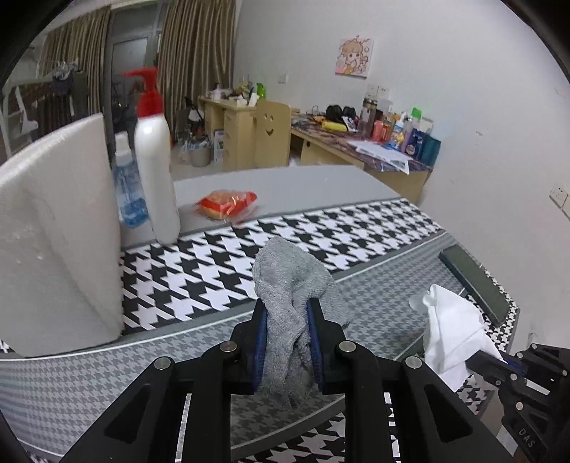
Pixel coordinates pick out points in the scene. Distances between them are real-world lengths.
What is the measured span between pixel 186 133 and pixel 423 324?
331.5 centimetres

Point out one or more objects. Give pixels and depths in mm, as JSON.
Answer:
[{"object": "tabletop", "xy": [321, 185], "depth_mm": 412}]

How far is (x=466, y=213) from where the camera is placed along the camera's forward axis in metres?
0.783

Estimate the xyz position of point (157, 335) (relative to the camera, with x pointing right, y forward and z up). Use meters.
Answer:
(-0.111, 0.155, -0.075)

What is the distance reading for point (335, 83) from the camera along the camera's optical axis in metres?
1.207

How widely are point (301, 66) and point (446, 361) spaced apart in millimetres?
2093

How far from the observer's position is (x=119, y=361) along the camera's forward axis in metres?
0.126

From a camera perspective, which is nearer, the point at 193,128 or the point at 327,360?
the point at 327,360

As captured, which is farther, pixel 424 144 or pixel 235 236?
pixel 424 144

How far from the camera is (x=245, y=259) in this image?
240 millimetres

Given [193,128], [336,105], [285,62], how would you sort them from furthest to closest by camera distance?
[193,128]
[285,62]
[336,105]

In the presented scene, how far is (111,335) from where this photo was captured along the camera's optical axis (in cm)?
13.1

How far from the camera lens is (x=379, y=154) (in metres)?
0.719

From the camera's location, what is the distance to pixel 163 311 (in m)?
0.174

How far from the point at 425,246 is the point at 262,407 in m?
0.331

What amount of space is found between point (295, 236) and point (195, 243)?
0.124 meters

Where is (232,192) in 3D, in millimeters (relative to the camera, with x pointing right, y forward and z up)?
(-77, 295, 78)

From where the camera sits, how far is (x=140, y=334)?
151mm
